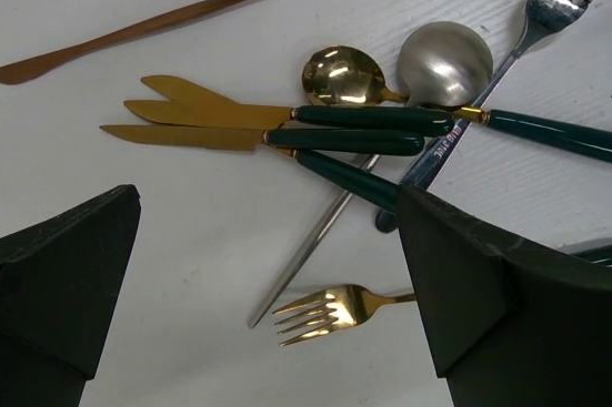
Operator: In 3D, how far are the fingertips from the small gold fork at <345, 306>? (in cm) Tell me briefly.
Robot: approx 12.6 centimeters
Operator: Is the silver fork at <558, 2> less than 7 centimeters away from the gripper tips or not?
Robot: No
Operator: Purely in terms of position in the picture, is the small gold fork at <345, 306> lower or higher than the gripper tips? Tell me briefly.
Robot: The small gold fork at <345, 306> is lower in the picture.
